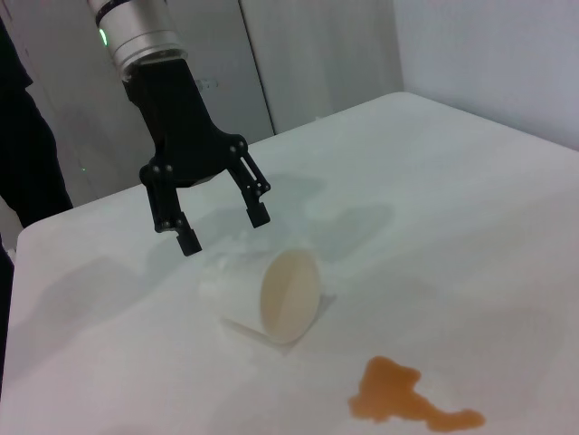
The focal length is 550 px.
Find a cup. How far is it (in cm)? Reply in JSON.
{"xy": [280, 283], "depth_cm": 43.2}
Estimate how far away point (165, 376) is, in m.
0.430
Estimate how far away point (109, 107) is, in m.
1.598
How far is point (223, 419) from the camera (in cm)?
38.0
